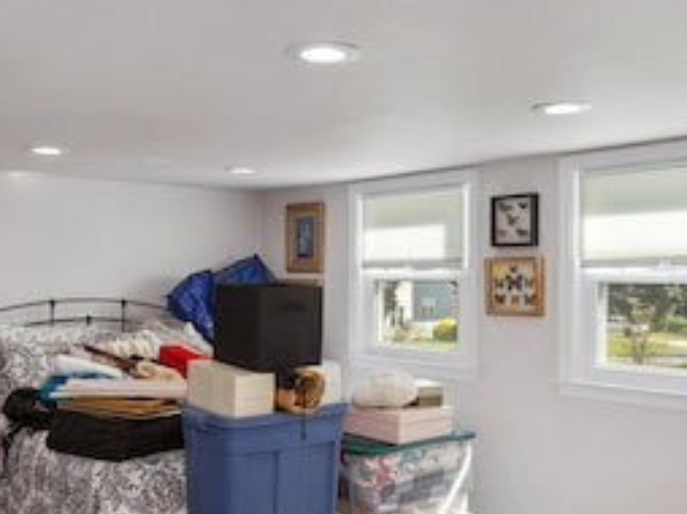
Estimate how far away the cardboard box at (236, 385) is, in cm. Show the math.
Edges: (185, 381), (275, 401)
Real size ≈ 33.6 cm
Apparent size = sqrt((275 - 185)^2 + (401 - 381)^2) = 92 px
Focal length ≈ 820 px
Distance = focal length * real size / apparent size = 820 * 33.6 / 92 = 299.5 cm
